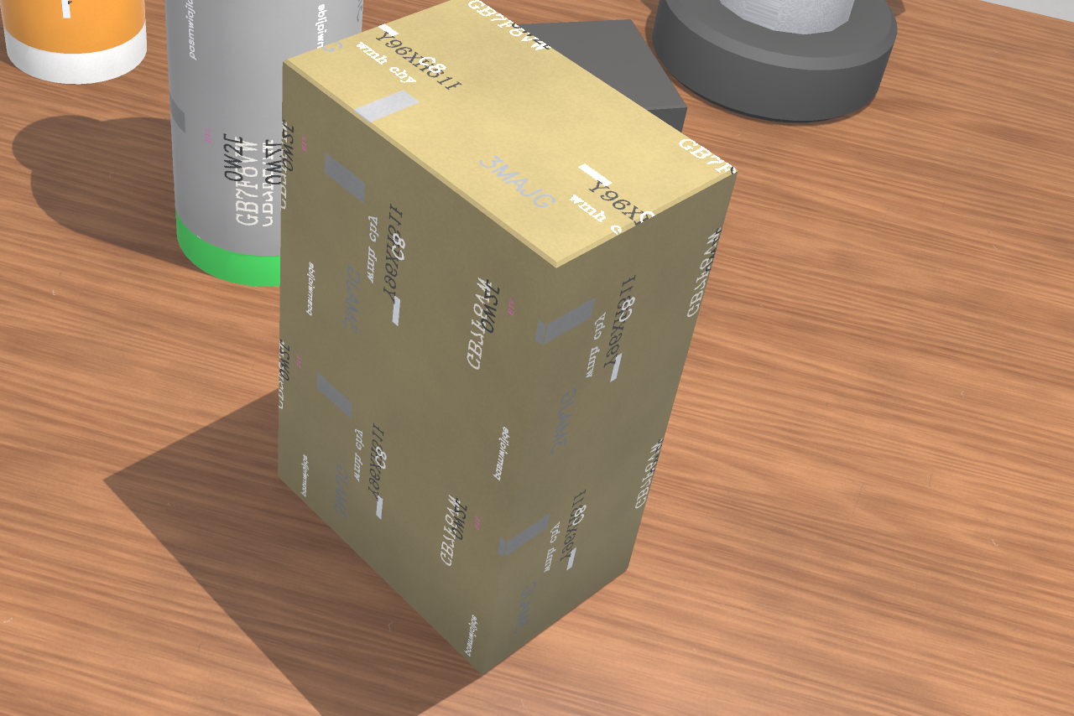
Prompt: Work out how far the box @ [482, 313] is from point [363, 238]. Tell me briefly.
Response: ~1.8 inches

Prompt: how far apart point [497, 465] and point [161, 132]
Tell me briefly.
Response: It's about 11.7 inches.

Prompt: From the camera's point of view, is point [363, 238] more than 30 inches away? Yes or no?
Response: No.

